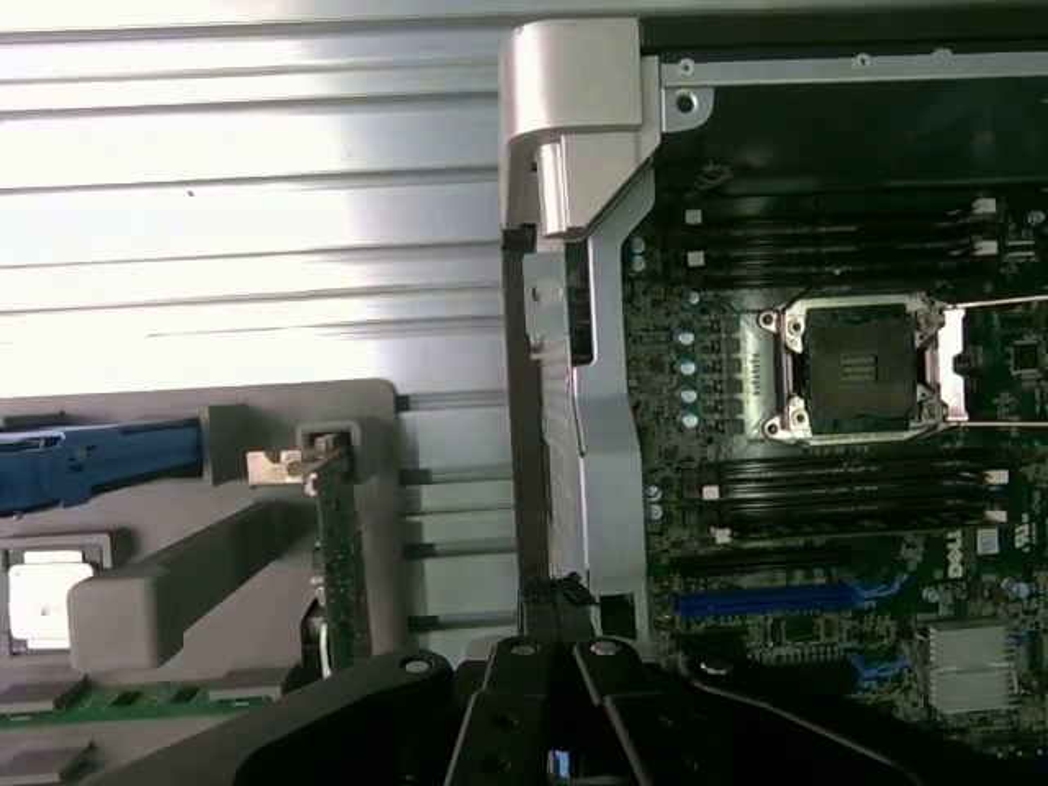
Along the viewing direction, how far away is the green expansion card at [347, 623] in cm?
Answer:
28.5 cm
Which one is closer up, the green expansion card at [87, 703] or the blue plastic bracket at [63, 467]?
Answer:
the blue plastic bracket
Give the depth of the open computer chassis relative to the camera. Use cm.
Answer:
32.8 cm
